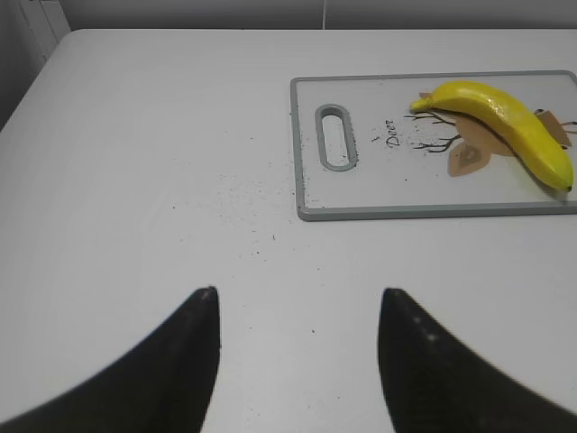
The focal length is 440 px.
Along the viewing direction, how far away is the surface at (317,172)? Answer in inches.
18.5 in
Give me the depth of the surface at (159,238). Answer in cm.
41.9 cm
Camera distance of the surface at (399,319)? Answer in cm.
9.9 cm
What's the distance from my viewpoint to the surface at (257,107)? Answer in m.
0.545 m
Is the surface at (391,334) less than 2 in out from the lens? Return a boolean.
false
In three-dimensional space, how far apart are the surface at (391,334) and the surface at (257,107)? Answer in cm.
46.9 cm
